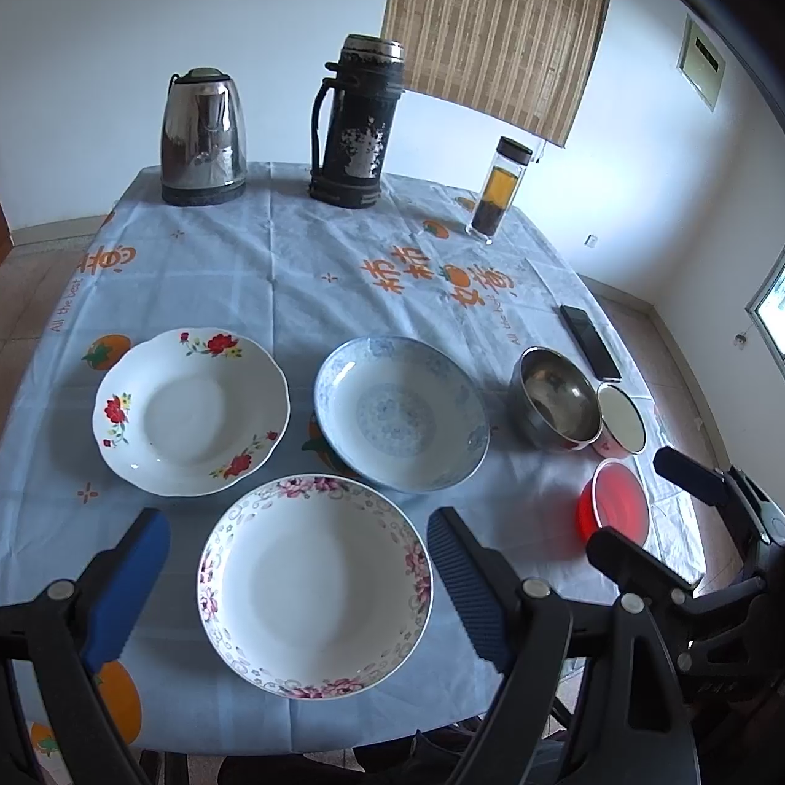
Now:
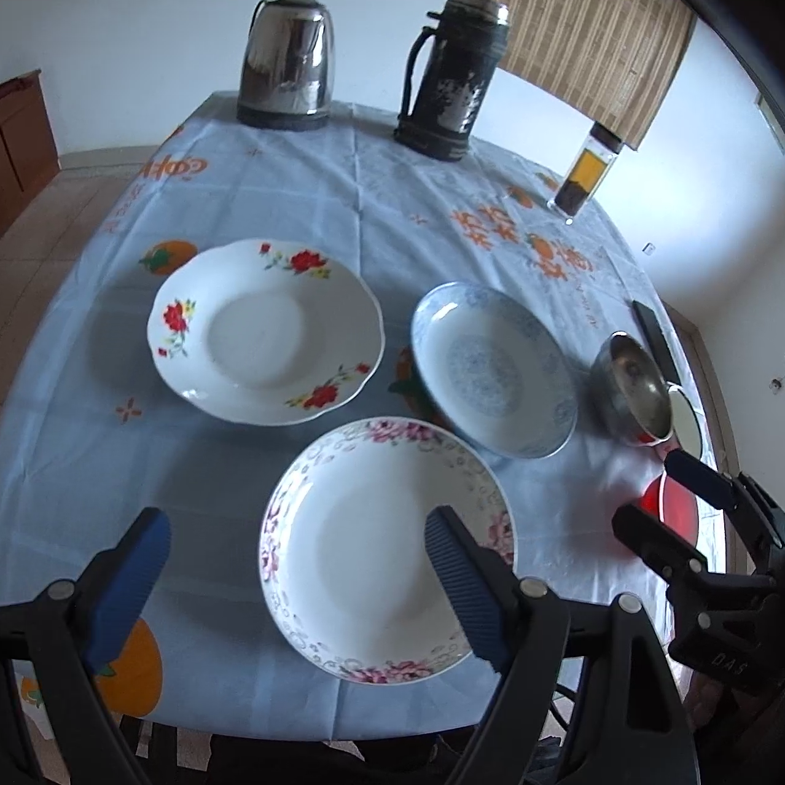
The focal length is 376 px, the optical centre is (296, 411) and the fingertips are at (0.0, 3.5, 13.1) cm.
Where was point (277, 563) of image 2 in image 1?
[216, 606]
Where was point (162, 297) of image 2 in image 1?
[102, 394]
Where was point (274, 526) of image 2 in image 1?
[210, 576]
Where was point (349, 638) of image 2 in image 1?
[288, 663]
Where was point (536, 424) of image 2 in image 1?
[449, 455]
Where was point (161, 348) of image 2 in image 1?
[106, 439]
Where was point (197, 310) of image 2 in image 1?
[133, 401]
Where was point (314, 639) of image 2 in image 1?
[256, 665]
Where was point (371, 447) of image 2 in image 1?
[286, 502]
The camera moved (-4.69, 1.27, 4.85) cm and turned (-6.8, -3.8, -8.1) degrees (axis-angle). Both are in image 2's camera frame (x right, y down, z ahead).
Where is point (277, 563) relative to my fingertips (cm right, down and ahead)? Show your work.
Same point in image 1: (216, 606)
Lens distortion: too large to triangulate
Depth by eye ≈ 21.1 cm
Right of the camera ≈ -1.1 cm
Down from the camera ≈ 9.1 cm
Offset = (right, down, depth) − fingertips = (-1.1, 9.1, 21.1) − (0.0, 3.5, 13.1) = (-1.1, 5.6, 8.0) cm
Between the fingers? no
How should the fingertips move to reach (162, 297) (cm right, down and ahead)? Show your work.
Same point in image 1: (102, 394)
Lens distortion: too large to triangulate
Depth by eye ≈ 27.2 cm
Right of the camera ≈ -10.5 cm
Down from the camera ≈ -8.9 cm
Offset = (right, down, depth) − fingertips = (-10.5, -8.9, 27.2) − (0.0, 3.5, 13.1) = (-10.5, -12.4, 14.1) cm
Between the fingers? no
